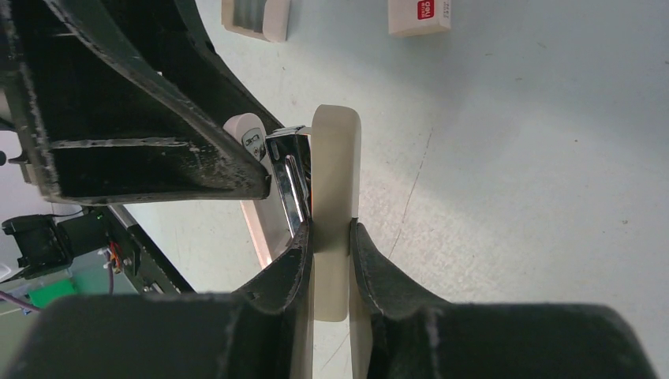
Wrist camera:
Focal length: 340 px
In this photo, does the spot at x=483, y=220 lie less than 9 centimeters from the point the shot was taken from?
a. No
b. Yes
a
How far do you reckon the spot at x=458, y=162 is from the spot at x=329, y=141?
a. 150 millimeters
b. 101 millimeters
b
